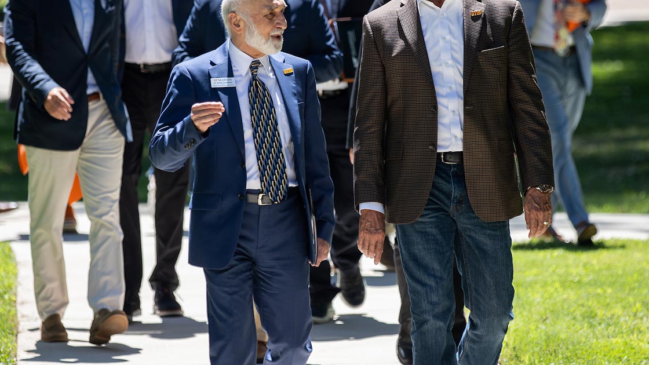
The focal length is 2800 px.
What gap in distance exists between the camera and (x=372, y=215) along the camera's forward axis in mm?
10272

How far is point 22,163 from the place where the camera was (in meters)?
14.6

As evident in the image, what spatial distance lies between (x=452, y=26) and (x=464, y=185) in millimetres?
586

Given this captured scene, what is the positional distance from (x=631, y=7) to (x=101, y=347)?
44.3 m

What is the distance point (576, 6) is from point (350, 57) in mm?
3165

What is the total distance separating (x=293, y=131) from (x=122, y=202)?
5345mm

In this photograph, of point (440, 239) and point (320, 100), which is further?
point (320, 100)

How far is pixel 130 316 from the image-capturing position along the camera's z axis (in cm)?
1575

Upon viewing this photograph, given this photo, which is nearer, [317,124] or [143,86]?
[317,124]

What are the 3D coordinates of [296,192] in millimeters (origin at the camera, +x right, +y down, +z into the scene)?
(-104, 38, 10368)

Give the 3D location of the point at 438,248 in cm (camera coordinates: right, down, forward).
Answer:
(42, 24, 1033)

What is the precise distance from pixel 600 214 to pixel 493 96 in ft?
44.0

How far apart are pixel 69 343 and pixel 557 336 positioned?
2.53 m

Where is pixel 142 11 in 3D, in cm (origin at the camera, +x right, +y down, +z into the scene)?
(-102, -95, 1564)

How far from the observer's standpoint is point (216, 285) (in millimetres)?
10181

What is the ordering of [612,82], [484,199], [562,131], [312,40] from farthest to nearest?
[612,82]
[562,131]
[312,40]
[484,199]

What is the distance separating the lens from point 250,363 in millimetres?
10186

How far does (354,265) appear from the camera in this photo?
16.3m

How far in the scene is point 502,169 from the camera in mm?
10199

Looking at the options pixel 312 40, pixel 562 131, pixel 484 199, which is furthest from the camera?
pixel 562 131

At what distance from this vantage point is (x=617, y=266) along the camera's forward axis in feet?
59.1

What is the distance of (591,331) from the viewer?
14.6 metres

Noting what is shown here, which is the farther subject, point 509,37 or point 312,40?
point 312,40
